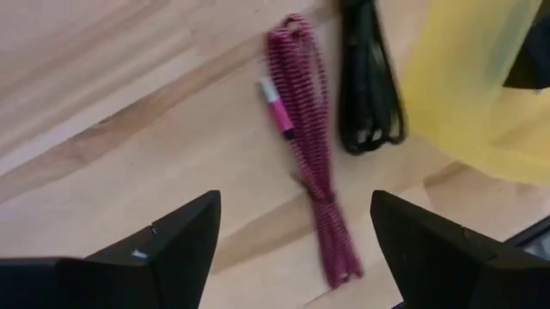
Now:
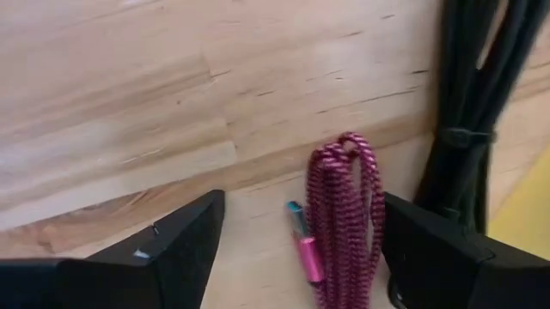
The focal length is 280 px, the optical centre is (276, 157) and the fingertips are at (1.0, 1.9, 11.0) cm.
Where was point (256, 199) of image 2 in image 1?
[230, 86]
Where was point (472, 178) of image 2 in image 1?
[368, 23]
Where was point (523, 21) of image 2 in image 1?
out of view
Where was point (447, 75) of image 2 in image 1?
out of view
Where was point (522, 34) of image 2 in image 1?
out of view
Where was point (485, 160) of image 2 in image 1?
[374, 9]
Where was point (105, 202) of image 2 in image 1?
[116, 113]
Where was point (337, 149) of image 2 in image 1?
[284, 31]
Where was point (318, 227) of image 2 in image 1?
[280, 92]
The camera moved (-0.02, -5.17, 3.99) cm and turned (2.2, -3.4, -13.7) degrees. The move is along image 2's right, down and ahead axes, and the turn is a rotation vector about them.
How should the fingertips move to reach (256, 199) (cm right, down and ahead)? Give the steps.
Same point in image 1: (230, 86)
Lens distortion: small
Corrected for the turn = (230, 86) rotated by (-2.2, 3.4, 13.7) degrees = (264, 91)
Disparity in y = 91 - 199 = -108 px
Pixels from centre = 91 - 157 = -66 px
Depth = (focal length × move down - pixels from centre × move ahead) / disparity = (280 × (-5.17) - (-66) × 3.99) / (-108) = (-1447.6 - (-263.34)) / (-108) = -1184.26 / (-108) = 11.0 cm
Right of the camera = (x - centre x) × depth / focal length = (256 - 276) × 11.0 / 280 = -0.8 cm
Down from the camera = (y - centre y) × depth / focal length = (199 - 157) × 11.0 / 280 = 1.6 cm
Offset = (right, down, depth) - fingertips = (-0.8, 1.6, 11.0) - (1.0, 1.9, 11.0) = (-1.8, -0.3, 0.0) cm
Between the fingers? yes
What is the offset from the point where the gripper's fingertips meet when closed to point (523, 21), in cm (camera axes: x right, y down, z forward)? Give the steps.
Same point in image 1: out of view, so can't triangulate
Depth by eye ≈ 9.1 cm
Right of the camera = (x - centre x) × depth / focal length = (523 - 276) × 9.1 / 280 = 8.0 cm
Down from the camera = (y - centre y) × depth / focal length = (21 - 157) × 9.1 / 280 = -4.4 cm
Offset = (right, down, depth) - fingertips = (8.0, -4.4, 9.1) - (1.0, 1.9, 11.0) = (7.0, -6.3, -1.9) cm
Between the fingers? no
